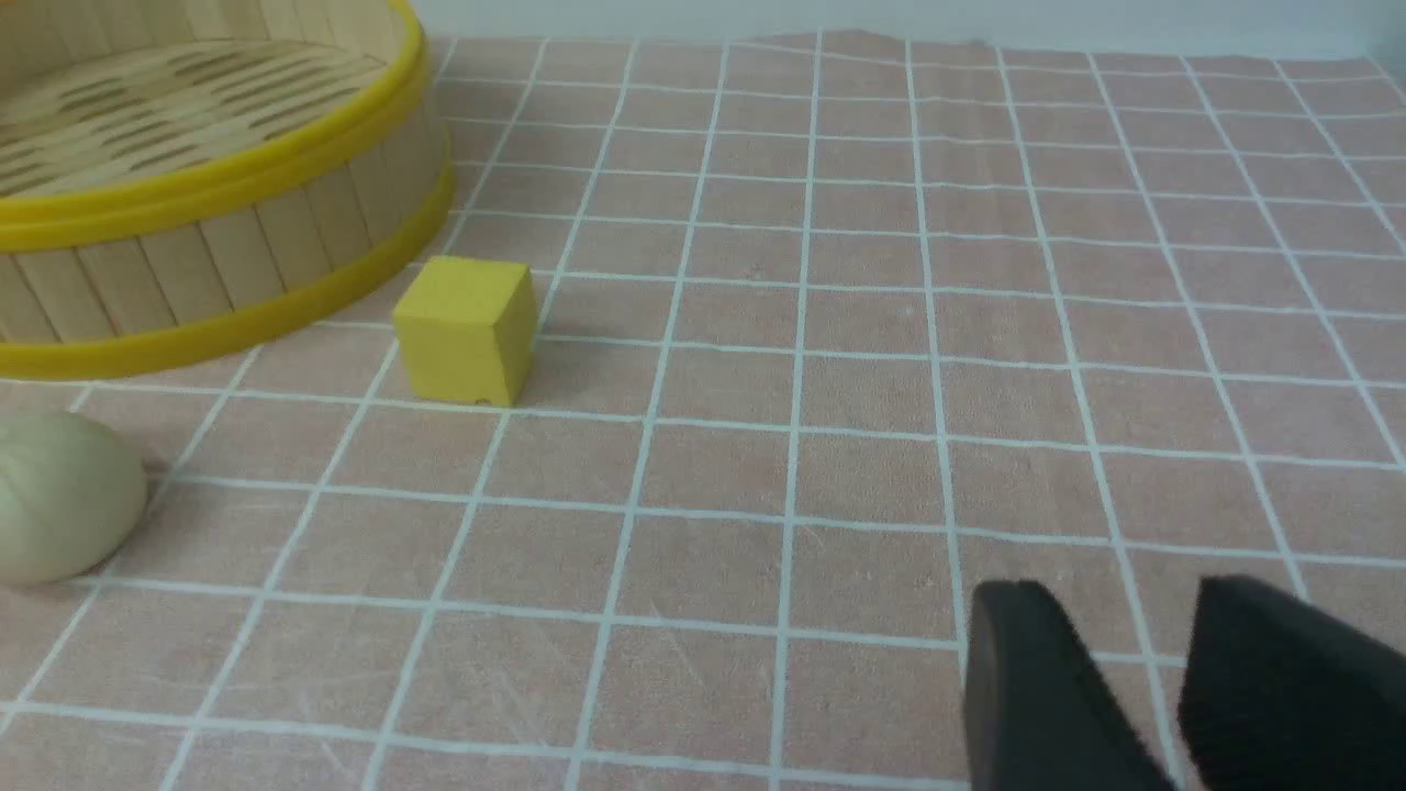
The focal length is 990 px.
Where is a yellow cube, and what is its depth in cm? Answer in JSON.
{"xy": [466, 311], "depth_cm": 31.8}
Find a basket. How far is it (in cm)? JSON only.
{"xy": [226, 174], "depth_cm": 32.6}
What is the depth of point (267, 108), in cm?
43.6
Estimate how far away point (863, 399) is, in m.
0.34
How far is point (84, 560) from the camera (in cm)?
28.0
